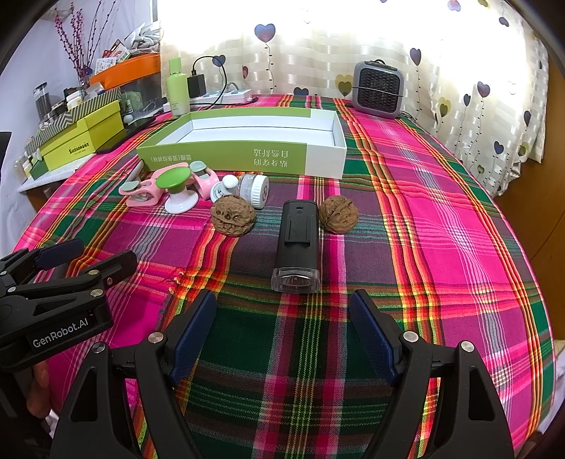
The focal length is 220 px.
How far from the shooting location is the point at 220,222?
0.144 m

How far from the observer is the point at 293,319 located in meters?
0.112

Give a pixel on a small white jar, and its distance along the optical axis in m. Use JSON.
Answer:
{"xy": [254, 191], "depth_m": 0.159}

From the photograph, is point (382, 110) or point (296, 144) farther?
point (382, 110)

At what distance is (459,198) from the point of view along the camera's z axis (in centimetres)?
19.3

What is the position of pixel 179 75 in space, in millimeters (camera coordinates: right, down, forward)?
(-224, -358, 343)

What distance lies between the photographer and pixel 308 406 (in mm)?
80

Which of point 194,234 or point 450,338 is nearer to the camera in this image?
point 450,338

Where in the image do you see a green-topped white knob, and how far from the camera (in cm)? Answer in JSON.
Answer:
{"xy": [177, 187], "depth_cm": 16.3}

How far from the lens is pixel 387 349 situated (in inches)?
2.52

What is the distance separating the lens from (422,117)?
509 mm

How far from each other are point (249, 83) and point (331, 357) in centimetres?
70.2

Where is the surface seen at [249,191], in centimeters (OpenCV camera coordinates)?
(-2.4, -3.4, 16.0)

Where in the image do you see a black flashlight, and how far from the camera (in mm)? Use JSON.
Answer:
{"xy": [298, 240], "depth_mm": 126}

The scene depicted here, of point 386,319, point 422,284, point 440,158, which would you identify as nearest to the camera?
point 386,319

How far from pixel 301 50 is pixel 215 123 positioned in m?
0.410

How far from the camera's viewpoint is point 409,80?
18.31 inches

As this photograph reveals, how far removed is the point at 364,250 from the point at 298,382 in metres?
0.097

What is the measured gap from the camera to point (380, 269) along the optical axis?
0.134m

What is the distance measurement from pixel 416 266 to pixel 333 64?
63.2cm

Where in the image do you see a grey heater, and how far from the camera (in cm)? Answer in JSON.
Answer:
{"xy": [378, 87], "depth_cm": 35.7}

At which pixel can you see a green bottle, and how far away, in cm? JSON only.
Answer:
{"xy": [177, 88], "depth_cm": 35.9}
